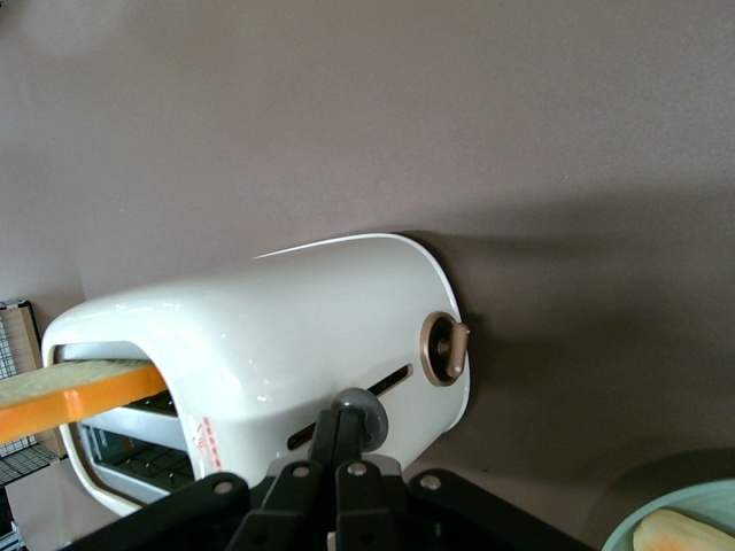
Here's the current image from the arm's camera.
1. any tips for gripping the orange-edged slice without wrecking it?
grip lightly, don't squeeze it
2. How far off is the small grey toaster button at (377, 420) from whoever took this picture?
0.160 metres
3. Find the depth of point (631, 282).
0.215 metres
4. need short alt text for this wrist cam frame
Gripper at a white toaster's lever
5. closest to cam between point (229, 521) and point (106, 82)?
point (229, 521)
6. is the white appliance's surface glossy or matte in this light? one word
glossy
